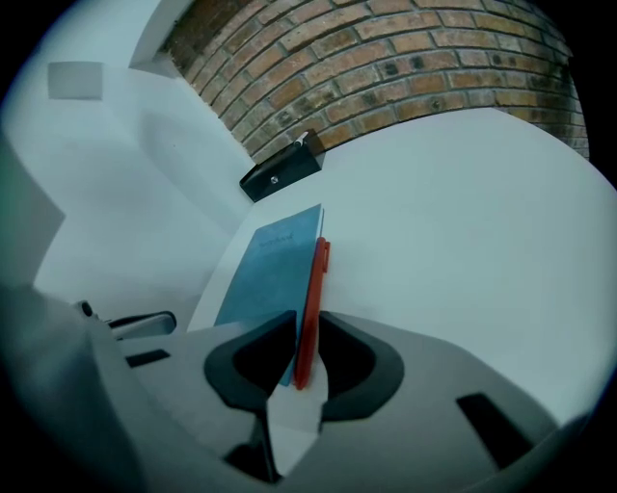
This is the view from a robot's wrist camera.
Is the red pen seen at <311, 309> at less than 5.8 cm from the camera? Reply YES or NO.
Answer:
NO
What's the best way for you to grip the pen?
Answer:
I should close my fingers gently around the middle of its barrel so that it stays balanced and doesn't slip.
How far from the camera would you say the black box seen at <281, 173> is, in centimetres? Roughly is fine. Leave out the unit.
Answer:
35
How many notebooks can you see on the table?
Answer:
I can see one notebook on the table.
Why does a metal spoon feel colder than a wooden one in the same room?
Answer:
Metal conducts heat away from your hand faster than wood does, so it feels colder even at the same temperature.
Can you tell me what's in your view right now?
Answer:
I see a white table with a blue notebook, a red pen at my gripper and a black object near the far edge, with a brick wall behind it.
